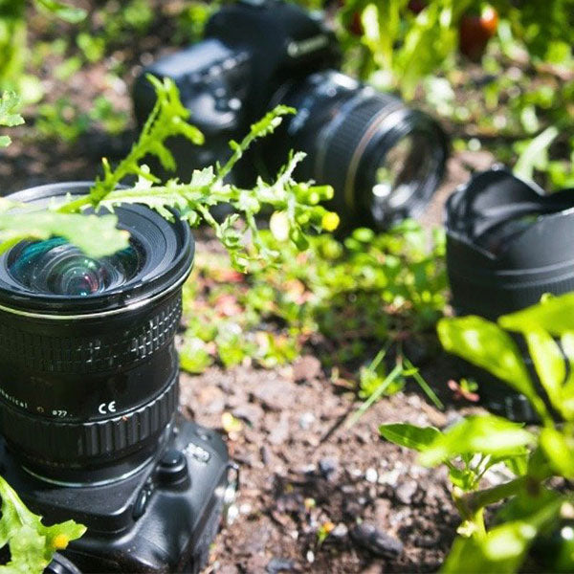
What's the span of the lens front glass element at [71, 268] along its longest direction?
5.1 centimetres
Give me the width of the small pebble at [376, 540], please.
1.2 centimetres
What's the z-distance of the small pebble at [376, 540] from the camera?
63.4 centimetres
